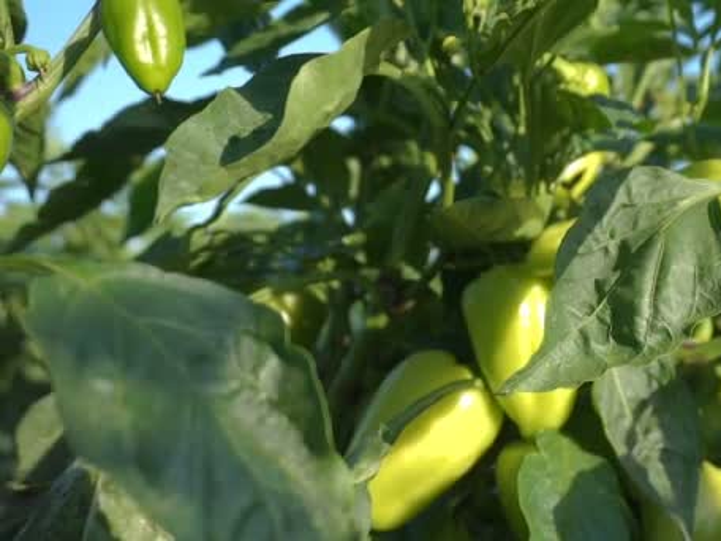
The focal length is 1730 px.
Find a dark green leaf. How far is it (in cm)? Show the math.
Location: (268, 121)
Endpoints: (157, 209), (403, 26)
Size in pixels = sqrt((403 - 157)**2 + (209 - 26)**2) = 307 px
Physical size ~ 13.2 cm
Depth = focal length * physical size / size in pixels = 1730 * 13.2 / 307 = 74.4 cm
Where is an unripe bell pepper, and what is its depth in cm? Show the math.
Location: (426, 435)
Endpoints: (388, 529), (456, 359)
Size in pixels = sqrt((456 - 388)**2 + (529 - 359)**2) = 183 px
Physical size ~ 8.8 cm
Depth = focal length * physical size / size in pixels = 1730 * 8.8 / 183 = 83.2 cm
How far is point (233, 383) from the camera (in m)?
0.64
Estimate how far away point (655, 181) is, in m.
0.78
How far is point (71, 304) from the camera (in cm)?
63.4
